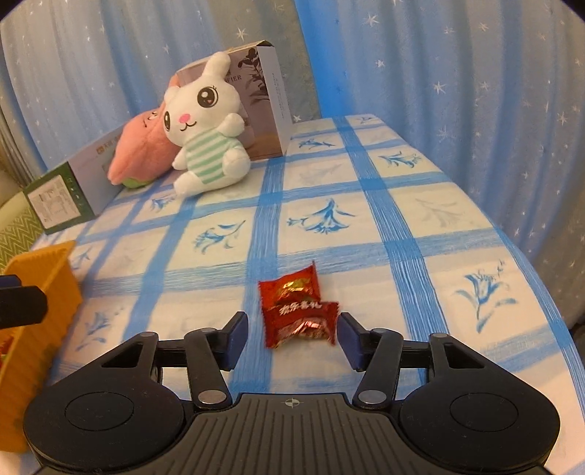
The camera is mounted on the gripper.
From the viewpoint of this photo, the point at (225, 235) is 28 centimetres away.
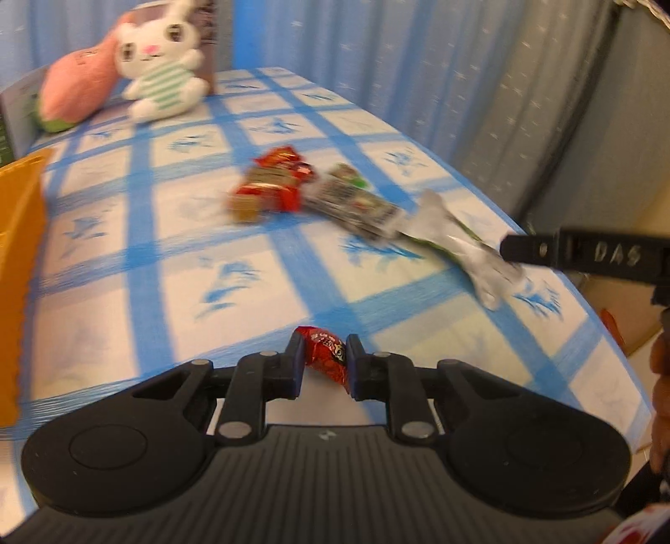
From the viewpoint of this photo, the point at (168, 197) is 26 centimetres away.
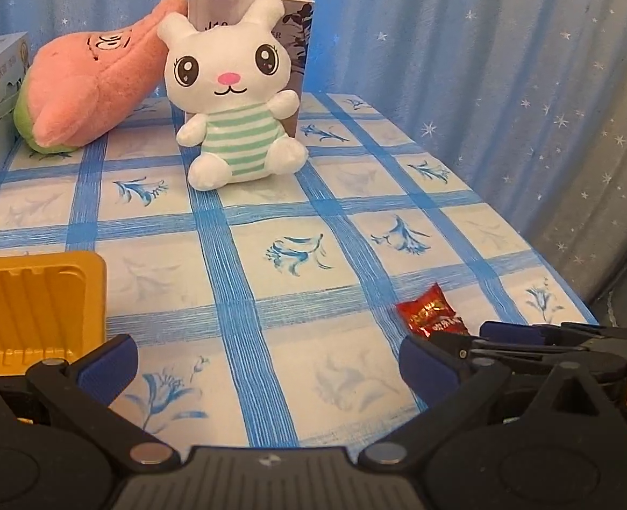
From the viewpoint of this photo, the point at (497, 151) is 80 centimetres away.
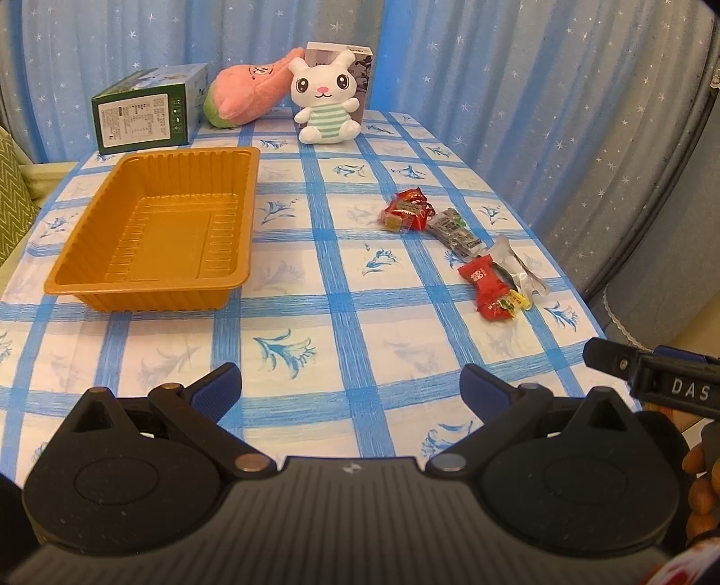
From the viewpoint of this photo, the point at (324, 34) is 65 centimetres away.
